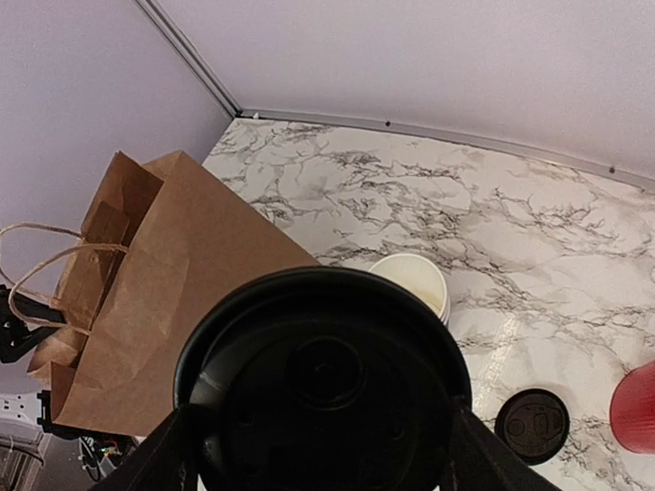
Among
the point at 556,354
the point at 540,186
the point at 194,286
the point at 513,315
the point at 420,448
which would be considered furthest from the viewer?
the point at 540,186

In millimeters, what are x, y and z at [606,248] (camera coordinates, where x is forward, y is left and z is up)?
(406, -377, -6)

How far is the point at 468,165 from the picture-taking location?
55.3 centimetres

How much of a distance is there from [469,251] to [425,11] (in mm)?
332

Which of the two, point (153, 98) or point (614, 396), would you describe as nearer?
point (614, 396)

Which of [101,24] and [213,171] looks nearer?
[101,24]

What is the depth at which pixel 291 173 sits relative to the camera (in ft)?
2.28

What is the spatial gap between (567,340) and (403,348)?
41.1 centimetres

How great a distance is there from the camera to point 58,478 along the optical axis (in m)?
0.56

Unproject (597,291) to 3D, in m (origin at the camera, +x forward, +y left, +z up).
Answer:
(0.389, -0.346, -0.060)

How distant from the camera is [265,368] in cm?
9.0

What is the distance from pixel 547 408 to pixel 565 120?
38.9 centimetres

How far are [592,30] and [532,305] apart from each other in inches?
13.58

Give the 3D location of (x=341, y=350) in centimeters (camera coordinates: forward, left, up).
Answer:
(9.1, -0.4, -2.6)

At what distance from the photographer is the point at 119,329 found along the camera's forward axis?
263 millimetres

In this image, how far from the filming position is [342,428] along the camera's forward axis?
0.297 ft

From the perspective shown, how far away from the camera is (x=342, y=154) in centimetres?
66.6

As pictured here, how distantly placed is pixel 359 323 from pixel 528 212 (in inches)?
18.90

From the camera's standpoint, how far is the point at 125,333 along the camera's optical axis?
268 mm

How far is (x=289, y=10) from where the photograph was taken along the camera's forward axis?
0.52m

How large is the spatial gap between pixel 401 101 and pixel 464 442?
61.5 centimetres

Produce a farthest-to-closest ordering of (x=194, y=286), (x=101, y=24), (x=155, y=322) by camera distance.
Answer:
1. (x=101, y=24)
2. (x=194, y=286)
3. (x=155, y=322)

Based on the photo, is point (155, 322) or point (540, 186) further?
point (540, 186)
